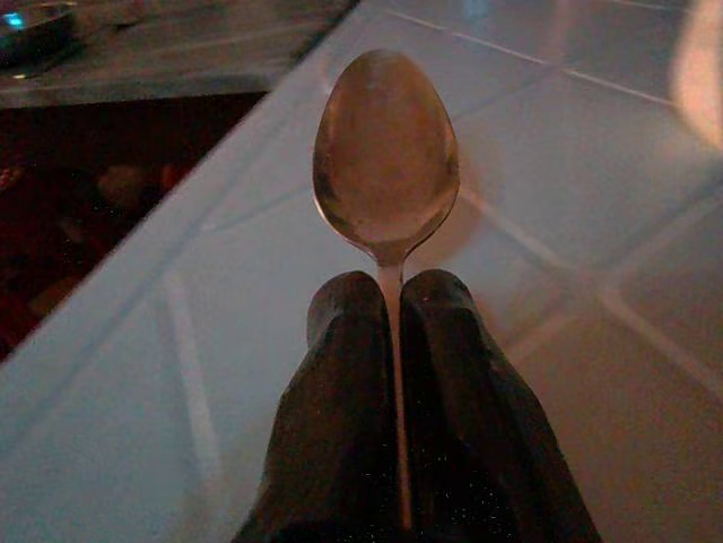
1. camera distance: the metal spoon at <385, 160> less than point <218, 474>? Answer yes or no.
No.
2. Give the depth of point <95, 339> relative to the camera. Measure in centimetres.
Around 14.6 centimetres.
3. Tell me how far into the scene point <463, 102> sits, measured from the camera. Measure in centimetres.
Around 23.8 centimetres.
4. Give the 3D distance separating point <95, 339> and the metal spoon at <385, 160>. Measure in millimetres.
Around 108 millimetres.
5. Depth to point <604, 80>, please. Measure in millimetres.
Around 228 millimetres.
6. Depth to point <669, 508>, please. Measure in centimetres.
Around 8.4 centimetres.
